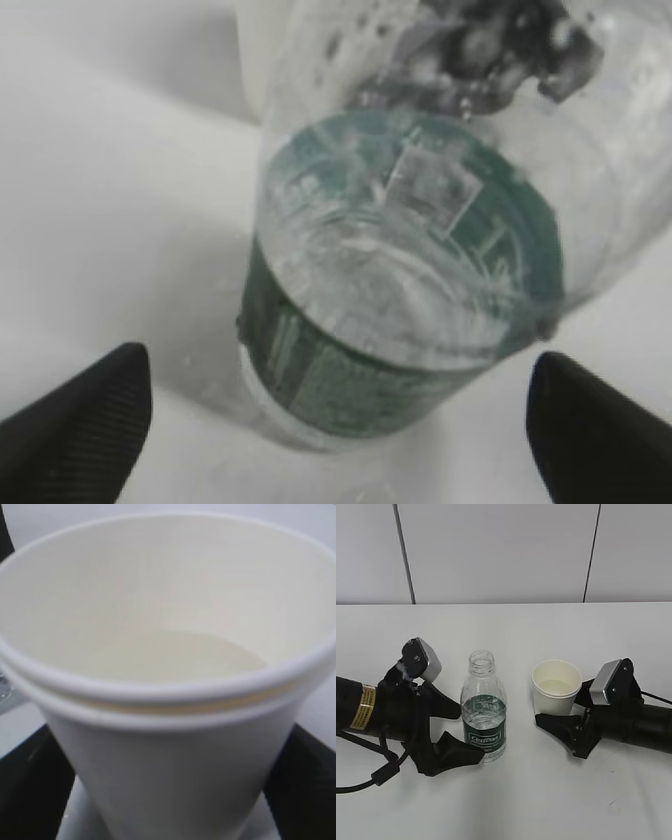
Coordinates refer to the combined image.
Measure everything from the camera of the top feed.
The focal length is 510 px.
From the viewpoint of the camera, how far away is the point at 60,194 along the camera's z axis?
176 millimetres

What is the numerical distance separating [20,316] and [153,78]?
0.109 m

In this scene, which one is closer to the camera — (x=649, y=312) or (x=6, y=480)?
(x=6, y=480)

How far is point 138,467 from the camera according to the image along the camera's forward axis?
13.5 centimetres

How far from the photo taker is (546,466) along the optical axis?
0.112 meters

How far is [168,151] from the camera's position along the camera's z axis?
194 millimetres

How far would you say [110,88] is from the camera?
0.679ft

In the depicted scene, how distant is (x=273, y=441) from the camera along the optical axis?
14.4 cm

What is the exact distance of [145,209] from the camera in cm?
17.8

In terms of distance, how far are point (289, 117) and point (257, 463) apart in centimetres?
12.9

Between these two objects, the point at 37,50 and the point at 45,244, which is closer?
the point at 45,244

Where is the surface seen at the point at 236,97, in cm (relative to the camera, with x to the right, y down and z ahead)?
(-4.2, -5.7, 21.6)

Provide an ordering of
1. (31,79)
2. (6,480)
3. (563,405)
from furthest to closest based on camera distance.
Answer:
(31,79), (563,405), (6,480)

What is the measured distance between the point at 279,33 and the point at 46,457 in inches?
6.38

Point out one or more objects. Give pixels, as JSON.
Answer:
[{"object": "bottle", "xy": [404, 315]}]

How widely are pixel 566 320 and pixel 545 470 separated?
82 millimetres

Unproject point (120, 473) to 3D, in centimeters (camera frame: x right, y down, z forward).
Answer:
(-4.3, 4.8, 10.4)

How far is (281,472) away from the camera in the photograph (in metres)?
0.140
